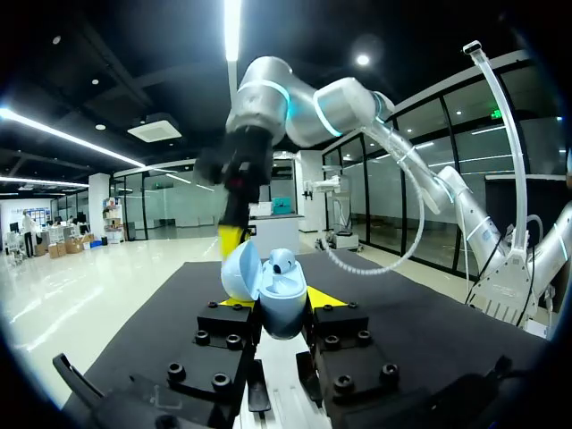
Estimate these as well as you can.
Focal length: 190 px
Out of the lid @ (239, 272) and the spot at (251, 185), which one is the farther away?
spot at (251, 185)
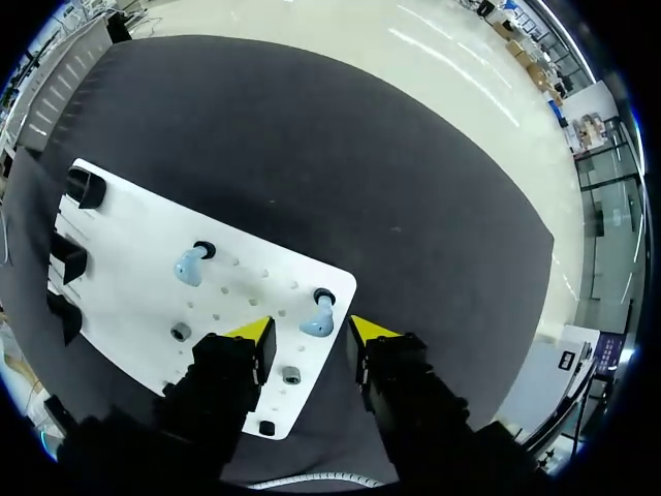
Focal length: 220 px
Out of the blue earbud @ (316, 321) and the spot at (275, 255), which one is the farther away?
spot at (275, 255)
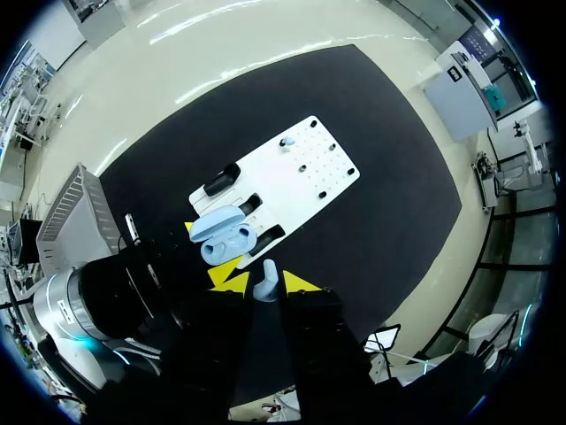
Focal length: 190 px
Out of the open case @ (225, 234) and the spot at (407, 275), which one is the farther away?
spot at (407, 275)
